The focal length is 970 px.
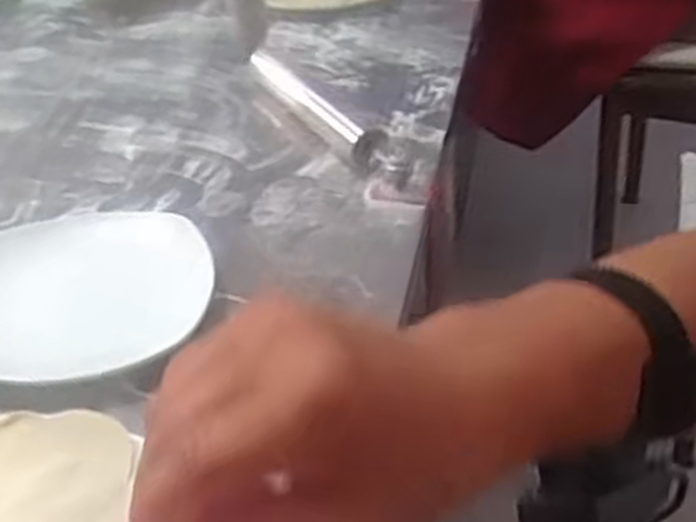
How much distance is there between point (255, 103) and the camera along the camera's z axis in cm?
90.4

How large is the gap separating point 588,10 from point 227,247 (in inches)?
34.20

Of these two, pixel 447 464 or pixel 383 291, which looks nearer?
pixel 447 464

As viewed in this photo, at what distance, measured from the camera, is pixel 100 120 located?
0.891m

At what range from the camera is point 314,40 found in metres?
1.021

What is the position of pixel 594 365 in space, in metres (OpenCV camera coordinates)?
(0.083, 0.035, 0.341)

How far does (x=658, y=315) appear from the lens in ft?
1.201

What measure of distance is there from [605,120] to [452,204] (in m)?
0.287

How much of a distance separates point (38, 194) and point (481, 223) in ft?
3.050

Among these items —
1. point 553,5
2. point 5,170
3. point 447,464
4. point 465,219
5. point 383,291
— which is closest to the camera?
point 447,464

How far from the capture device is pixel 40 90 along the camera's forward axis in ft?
3.097

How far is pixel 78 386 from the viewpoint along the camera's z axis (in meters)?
0.587

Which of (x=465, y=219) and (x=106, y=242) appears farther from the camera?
(x=465, y=219)

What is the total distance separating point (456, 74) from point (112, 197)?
0.358m

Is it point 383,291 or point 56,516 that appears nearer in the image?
point 56,516

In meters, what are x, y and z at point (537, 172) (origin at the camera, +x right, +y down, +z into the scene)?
(0.290, -0.138, 1.526)

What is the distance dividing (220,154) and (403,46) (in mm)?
269

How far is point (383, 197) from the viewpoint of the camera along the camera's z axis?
0.769 metres

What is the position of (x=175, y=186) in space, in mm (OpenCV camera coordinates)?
(-142, -61, 794)

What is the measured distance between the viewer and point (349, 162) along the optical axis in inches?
31.39

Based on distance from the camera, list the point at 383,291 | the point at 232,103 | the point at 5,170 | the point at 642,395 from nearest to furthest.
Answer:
the point at 642,395 < the point at 383,291 < the point at 5,170 < the point at 232,103

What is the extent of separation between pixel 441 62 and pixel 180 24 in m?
0.306

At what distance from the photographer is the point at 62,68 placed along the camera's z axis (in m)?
0.982
